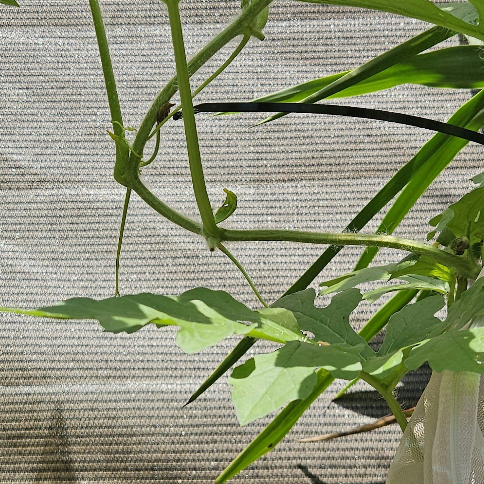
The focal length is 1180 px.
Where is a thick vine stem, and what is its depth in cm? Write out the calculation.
Position in the image: (291, 232)
Opposite edges: (128, 186), (458, 260)
Span in the image = √((458 - 128)² + (260 - 186)²) = 338 px
Actual span ≈ 20.8 cm
Distance = focal length · actual span / span in the image = 1180 · 20.8 / 338 = 72.6 cm
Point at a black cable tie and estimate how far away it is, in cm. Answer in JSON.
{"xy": [380, 115], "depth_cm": 80.7}
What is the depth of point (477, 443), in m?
0.67
